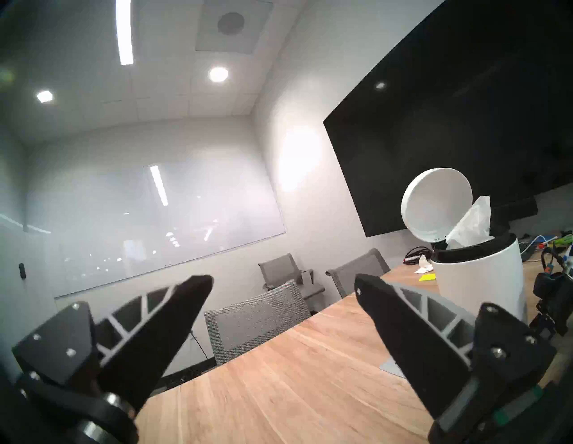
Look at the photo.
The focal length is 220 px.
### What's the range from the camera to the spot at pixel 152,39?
Approximately 1.50m.

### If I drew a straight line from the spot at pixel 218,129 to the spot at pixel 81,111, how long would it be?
It comes to 1.63m.

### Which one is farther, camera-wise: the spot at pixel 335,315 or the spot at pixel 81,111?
the spot at pixel 81,111

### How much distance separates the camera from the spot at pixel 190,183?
Around 2.55m.

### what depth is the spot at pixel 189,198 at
The depth is 2.51m.

